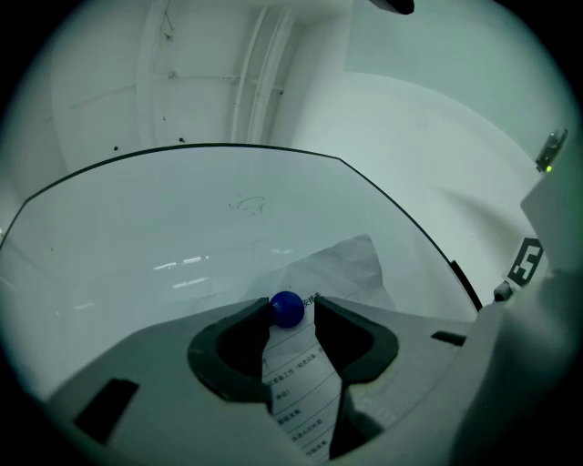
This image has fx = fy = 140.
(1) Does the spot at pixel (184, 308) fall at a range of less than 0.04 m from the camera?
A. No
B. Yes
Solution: A
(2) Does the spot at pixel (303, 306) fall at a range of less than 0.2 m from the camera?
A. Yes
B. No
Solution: A
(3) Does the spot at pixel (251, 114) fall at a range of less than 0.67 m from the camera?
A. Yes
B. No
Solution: B
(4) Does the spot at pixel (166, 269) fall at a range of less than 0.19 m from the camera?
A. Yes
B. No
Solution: A
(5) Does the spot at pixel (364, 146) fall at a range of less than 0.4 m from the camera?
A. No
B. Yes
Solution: A
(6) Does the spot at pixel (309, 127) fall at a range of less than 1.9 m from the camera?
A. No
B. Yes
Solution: B
